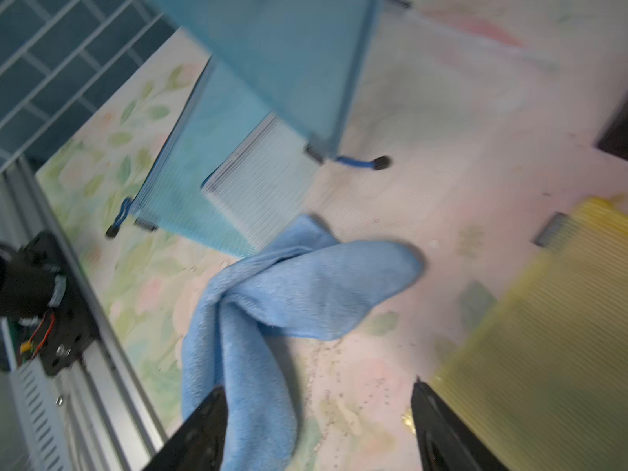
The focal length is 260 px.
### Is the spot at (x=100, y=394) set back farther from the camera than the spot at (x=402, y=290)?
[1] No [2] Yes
2

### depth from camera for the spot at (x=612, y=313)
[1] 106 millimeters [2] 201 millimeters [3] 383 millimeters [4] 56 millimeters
2

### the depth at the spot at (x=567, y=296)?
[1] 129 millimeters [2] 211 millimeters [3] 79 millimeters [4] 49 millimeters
2

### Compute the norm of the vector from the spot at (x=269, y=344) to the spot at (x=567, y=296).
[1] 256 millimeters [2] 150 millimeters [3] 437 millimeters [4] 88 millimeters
1

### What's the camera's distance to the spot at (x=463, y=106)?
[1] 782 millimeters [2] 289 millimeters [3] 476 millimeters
2

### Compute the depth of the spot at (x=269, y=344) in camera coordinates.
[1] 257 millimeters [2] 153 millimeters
1

